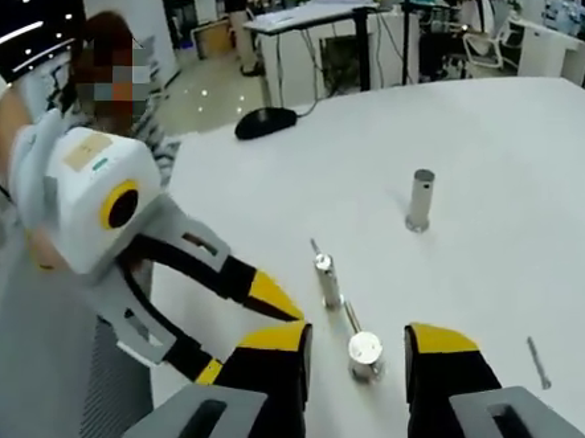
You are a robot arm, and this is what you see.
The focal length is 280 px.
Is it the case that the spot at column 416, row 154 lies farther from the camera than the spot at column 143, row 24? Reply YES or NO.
NO.
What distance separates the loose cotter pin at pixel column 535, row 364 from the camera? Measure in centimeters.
14.0 centimetres.
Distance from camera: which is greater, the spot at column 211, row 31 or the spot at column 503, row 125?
The spot at column 211, row 31.
